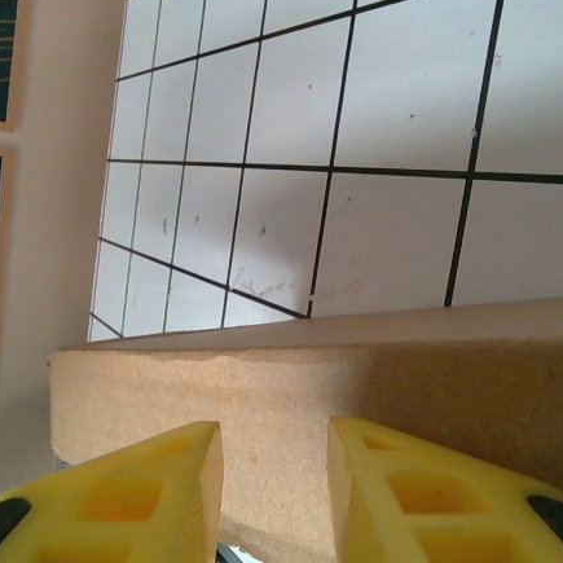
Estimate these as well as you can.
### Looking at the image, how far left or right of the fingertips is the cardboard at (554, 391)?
right 1.4 in

